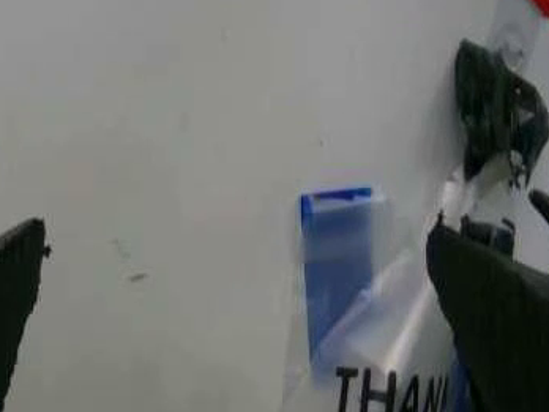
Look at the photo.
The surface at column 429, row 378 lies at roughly 39.6cm from the camera.
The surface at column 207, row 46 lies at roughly 34.8cm from the camera.
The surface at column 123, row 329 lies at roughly 35.6cm from the camera.
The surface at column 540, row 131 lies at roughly 41.8cm from the camera.
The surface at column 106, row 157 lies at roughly 33.5cm from the camera.
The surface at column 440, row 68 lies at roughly 41.4cm from the camera.
